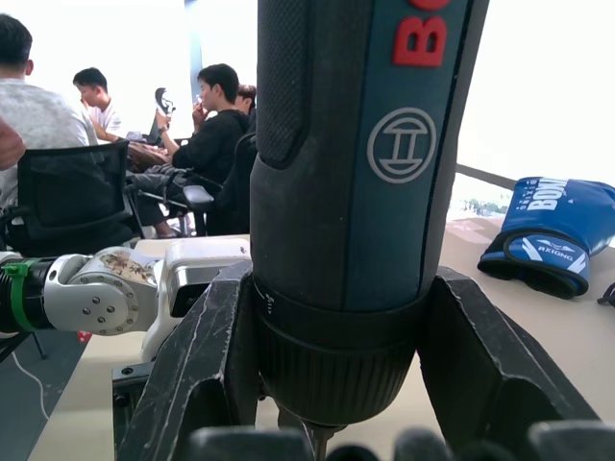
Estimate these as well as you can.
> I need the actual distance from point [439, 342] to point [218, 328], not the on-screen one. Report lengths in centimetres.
Somewhere around 4.3 cm.
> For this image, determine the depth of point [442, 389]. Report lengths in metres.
Close to 0.074 m.
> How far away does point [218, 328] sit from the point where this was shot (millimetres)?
Looks like 64 mm.
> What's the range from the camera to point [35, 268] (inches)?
Maybe 10.9 in.
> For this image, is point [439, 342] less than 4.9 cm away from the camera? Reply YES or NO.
NO
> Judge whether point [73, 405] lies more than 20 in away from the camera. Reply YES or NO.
NO
